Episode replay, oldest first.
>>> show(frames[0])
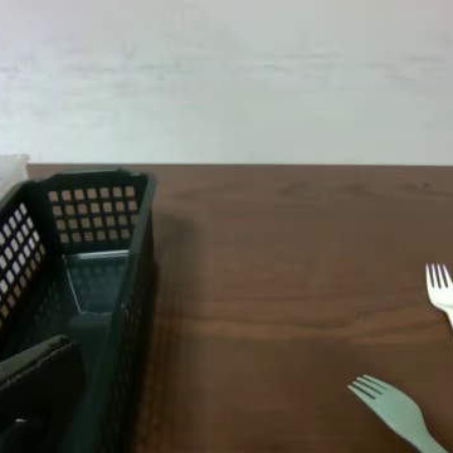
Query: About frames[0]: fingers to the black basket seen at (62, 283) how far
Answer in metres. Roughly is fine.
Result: I estimate 0.35 m.
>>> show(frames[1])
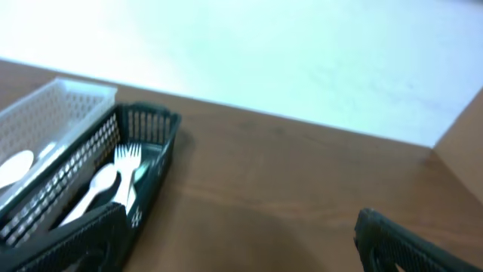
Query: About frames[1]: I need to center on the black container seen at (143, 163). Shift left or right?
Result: Left, that's it.
